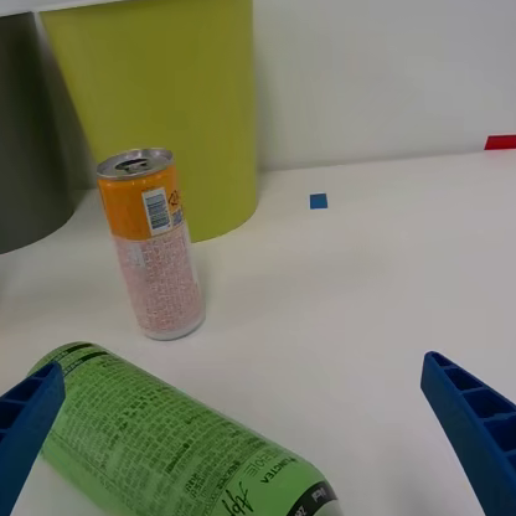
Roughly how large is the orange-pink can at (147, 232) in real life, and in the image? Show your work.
Physical span ≈ 13.8 cm
Edges: (131, 152), (170, 339)
Apparent span = √((170 − 131)² + (339 − 152)²) = 191 px
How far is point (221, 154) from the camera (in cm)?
46.1
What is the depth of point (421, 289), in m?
0.379
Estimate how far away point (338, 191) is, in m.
0.557
